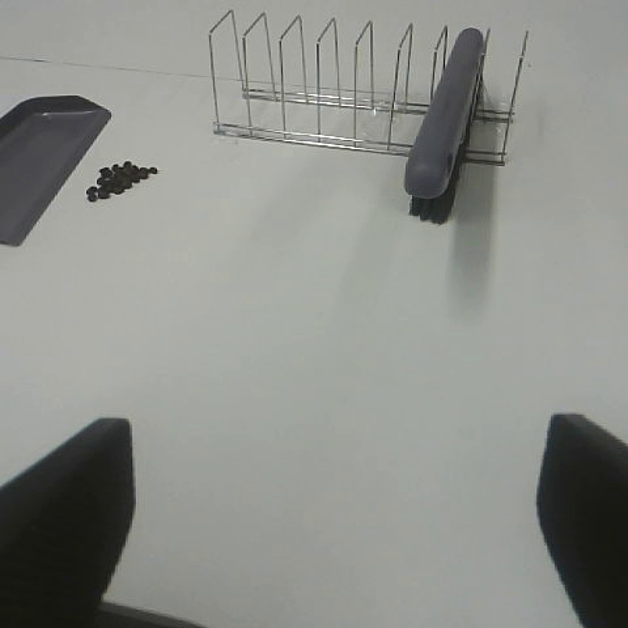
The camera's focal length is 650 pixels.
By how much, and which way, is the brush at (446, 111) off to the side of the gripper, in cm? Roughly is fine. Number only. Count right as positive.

+9

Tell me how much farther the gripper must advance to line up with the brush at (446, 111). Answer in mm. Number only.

407

